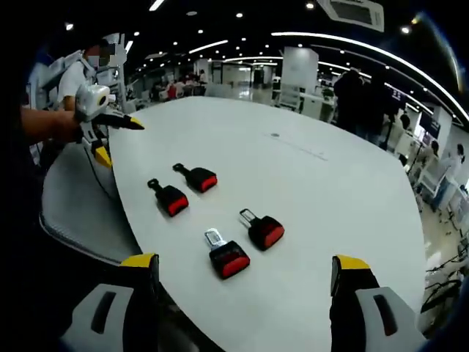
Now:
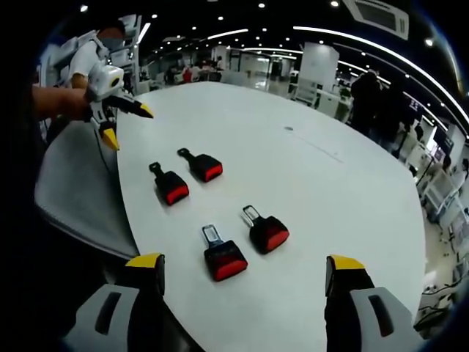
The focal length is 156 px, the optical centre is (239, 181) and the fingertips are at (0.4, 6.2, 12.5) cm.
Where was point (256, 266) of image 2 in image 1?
[257, 262]
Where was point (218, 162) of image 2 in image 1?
[212, 173]
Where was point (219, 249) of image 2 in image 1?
[223, 249]
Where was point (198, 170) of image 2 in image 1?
[194, 182]
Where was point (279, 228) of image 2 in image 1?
[275, 226]
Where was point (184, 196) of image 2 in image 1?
[184, 206]
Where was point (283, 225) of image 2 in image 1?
[278, 223]
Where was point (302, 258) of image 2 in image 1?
[300, 251]
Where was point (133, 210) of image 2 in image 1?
[137, 224]
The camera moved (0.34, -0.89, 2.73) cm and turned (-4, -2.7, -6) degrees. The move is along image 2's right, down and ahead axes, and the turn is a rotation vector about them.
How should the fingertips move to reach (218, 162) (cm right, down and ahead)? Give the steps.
Same point in image 1: (212, 173)
Lens distortion: small
Without the rotation = (212, 173) rotated by (4, 2.7, 6) degrees = (221, 160)
Parallax in x = 221 - 218 = 3 px, too small to triangulate
Estimated depth ~ 33.3 cm
Right of the camera ~ -4.7 cm
Down from the camera ~ -4.2 cm
From the fingertips = (right, down, depth) - fingertips = (-4.7, -4.2, 33.3) - (0.4, 6.2, 12.5) = (-5.1, -10.4, 20.8) cm
Would closing now pinch that exact spot? no
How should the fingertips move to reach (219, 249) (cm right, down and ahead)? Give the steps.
Same point in image 1: (223, 249)
Lens distortion: small
Without the rotation = (223, 249) rotated by (4, 2.7, 6) degrees = (224, 235)
Parallax in y = 235 - 249 = -14 px
Pixels from centre = 235 - 181 = 54 px
Depth = (focal length * move down - pixels from centre * move ahead) / parallax = (156 * (-0.89) - 54 * 2.73) / (-14) = (-138.84 - 147.42) / (-14) = -286.26 / (-14) = 20.4 cm
Right of the camera ~ -2.8 cm
Down from the camera ~ 9.5 cm
From the fingertips = (right, down, depth) - fingertips = (-2.8, 9.5, 20.4) - (0.4, 6.2, 12.5) = (-3.2, 3.3, 7.9) cm
Would closing now pinch that exact spot? no
